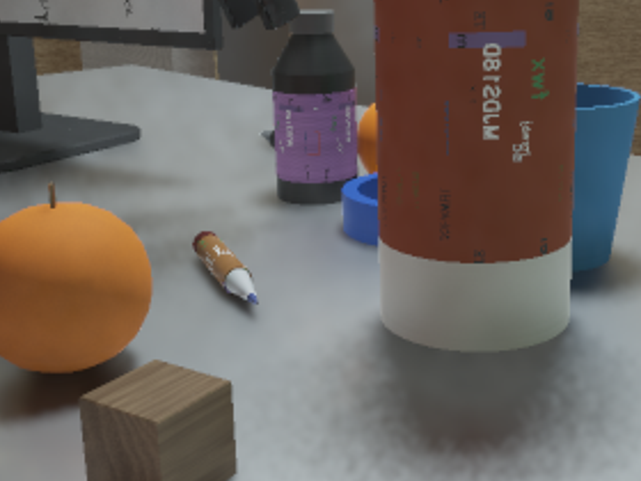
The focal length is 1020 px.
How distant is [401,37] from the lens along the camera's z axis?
0.414 m

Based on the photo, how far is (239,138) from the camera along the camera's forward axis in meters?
0.889

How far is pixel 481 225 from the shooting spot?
421 millimetres

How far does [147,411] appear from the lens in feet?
1.053
